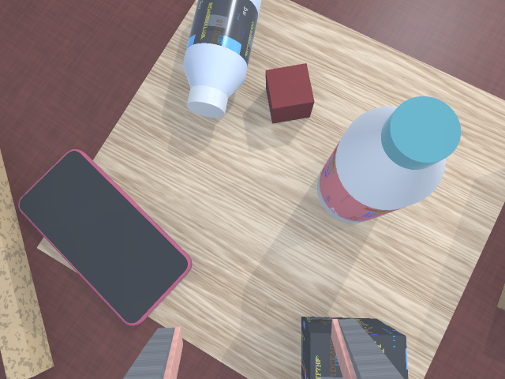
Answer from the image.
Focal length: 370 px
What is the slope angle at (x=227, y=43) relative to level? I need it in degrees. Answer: 26°
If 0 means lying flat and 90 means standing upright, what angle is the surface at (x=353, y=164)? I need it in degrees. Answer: 61°
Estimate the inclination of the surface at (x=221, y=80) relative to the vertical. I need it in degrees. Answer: 44°
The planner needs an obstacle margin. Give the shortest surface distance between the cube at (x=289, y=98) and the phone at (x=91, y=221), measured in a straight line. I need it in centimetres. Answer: 12.5 cm
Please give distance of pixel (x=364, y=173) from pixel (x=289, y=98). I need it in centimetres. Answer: 11.2 cm
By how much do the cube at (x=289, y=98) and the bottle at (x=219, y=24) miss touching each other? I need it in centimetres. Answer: 1.5 cm
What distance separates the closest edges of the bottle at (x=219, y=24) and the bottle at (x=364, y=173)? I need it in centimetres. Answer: 8.6 cm
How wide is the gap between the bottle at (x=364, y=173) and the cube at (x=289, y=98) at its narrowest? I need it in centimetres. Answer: 4.0 cm
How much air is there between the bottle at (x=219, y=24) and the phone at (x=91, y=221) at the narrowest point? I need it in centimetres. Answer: 8.5 cm
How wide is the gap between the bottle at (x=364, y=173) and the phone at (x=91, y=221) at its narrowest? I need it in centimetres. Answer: 11.2 cm
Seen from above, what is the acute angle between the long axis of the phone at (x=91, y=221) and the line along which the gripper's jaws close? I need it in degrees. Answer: 46°
